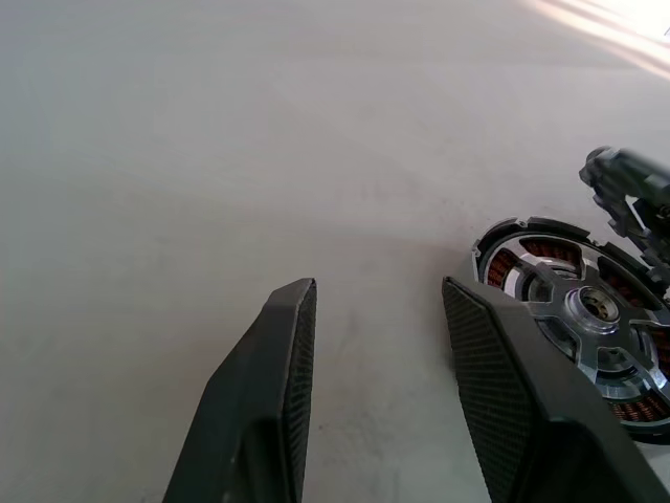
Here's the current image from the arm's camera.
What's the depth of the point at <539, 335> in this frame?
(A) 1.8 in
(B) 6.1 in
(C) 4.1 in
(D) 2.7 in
D
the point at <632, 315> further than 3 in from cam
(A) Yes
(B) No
A
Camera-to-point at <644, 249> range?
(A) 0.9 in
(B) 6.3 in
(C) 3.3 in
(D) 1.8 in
B
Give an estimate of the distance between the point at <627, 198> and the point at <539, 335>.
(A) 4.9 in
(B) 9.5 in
A
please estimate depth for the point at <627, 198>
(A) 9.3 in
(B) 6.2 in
B
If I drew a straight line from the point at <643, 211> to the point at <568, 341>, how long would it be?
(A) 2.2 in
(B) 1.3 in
A
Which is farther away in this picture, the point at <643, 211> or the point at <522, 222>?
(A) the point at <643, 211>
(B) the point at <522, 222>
B
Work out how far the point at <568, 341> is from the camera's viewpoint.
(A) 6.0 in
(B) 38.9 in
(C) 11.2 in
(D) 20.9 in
A
